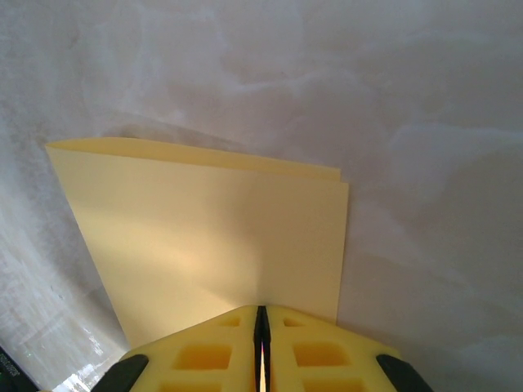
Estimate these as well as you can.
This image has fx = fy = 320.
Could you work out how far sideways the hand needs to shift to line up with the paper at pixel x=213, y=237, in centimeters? Left: 1.4 centimeters.
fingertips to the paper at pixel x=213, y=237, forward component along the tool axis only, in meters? 0.006 meters.
